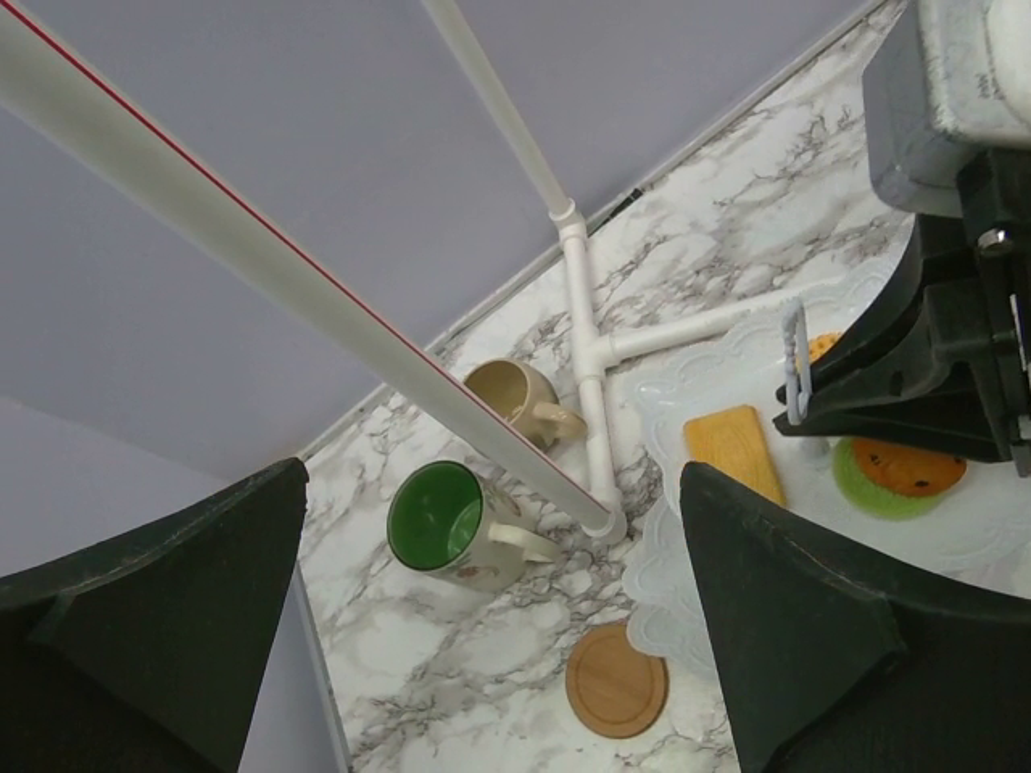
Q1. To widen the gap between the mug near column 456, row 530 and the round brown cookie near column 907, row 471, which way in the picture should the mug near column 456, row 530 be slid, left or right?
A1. left

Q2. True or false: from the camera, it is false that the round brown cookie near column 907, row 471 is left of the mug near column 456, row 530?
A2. true

